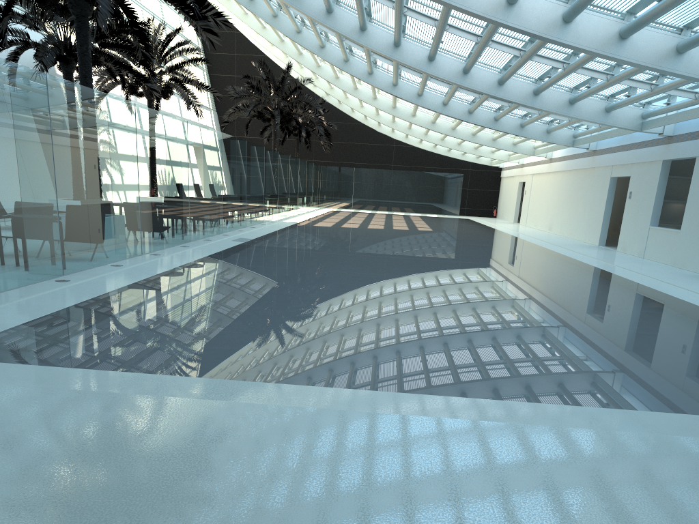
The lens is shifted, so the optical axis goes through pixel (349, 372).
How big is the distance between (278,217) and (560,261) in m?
13.6

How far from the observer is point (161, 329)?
6083 mm

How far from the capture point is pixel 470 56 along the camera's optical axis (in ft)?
45.7

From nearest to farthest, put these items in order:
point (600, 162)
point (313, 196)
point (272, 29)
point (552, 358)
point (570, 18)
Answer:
1. point (552, 358)
2. point (570, 18)
3. point (600, 162)
4. point (272, 29)
5. point (313, 196)

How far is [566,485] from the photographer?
10.5 ft

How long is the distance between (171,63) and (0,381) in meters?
33.0

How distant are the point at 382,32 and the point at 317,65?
41.4 ft

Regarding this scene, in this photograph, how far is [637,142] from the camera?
17.7 m

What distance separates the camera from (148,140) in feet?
36.7

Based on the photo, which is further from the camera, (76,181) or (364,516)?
(76,181)

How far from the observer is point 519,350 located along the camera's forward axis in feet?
20.1

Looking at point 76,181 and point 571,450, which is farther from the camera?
point 76,181

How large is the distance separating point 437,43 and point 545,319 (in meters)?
8.96

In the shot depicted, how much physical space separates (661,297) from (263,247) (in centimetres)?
862

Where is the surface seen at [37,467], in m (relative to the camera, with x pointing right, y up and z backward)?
(-1.60, -0.48, -3.05)

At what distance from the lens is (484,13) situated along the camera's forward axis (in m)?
9.71

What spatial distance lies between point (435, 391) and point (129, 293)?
4889mm

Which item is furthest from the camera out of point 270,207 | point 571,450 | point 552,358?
point 270,207

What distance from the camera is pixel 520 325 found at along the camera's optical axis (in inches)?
287

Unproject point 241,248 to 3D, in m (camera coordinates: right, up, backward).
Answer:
(-2.48, 2.86, -13.72)

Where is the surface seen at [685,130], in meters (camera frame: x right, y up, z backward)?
(8.39, 6.06, -14.88)

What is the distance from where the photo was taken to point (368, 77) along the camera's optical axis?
2114 centimetres

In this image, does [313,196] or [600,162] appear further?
[313,196]
